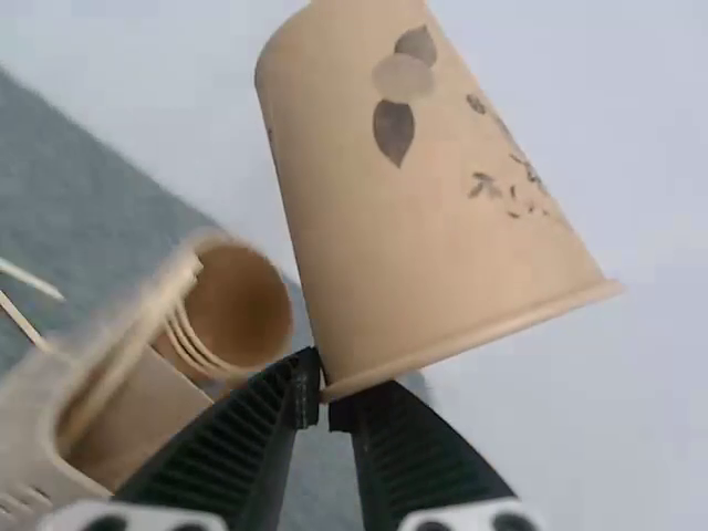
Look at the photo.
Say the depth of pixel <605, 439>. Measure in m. Maybe 0.55 m.
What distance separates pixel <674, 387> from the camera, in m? Depth: 0.53 m.
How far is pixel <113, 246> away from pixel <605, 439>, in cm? I get 54 cm.
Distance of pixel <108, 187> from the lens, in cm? 48 cm from the camera.
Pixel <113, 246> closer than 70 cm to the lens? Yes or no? yes
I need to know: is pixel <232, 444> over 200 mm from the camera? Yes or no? no
